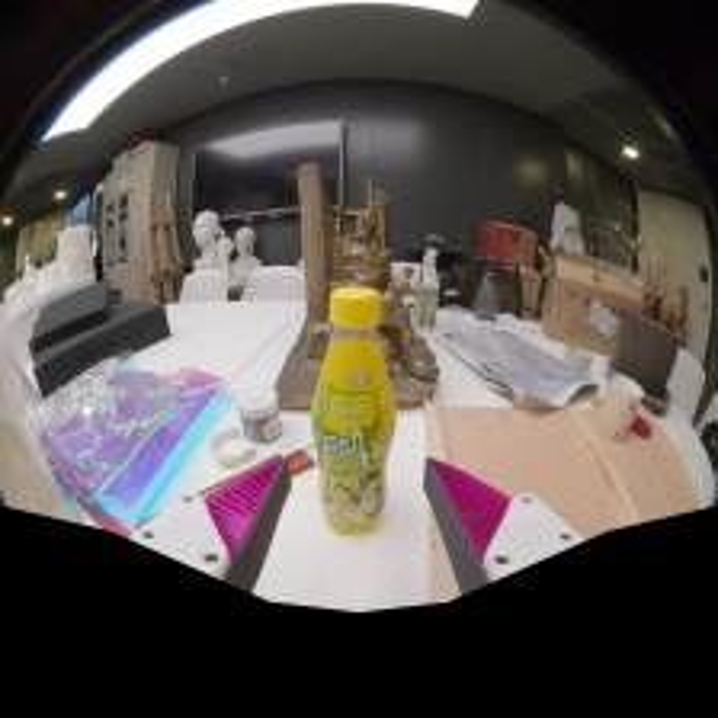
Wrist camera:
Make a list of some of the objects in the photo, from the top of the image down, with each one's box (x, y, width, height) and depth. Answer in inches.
1. wooden board: [298, 163, 35, 158]; 17.0 in
2. white plaster bust: [192, 212, 29, 57]; 75.7 in
3. cardboard box: [478, 221, 60, 48]; 69.4 in
4. white plaster bust: [231, 228, 32, 60]; 84.7 in
5. white plaster bust: [218, 231, 16, 41]; 80.4 in
6. spray bottle: [417, 247, 22, 80]; 28.6 in
7. cardboard box: [519, 266, 23, 55]; 65.4 in
8. yellow bottle: [311, 288, 83, 244]; 6.9 in
9. wooden board: [276, 321, 160, 89]; 18.5 in
10. newspaper: [433, 324, 166, 83]; 23.3 in
11. small glass jar: [564, 343, 29, 32]; 20.7 in
12. small glass jar: [237, 385, 45, 57]; 13.2 in
13. white bracelet: [208, 426, 48, 42]; 13.1 in

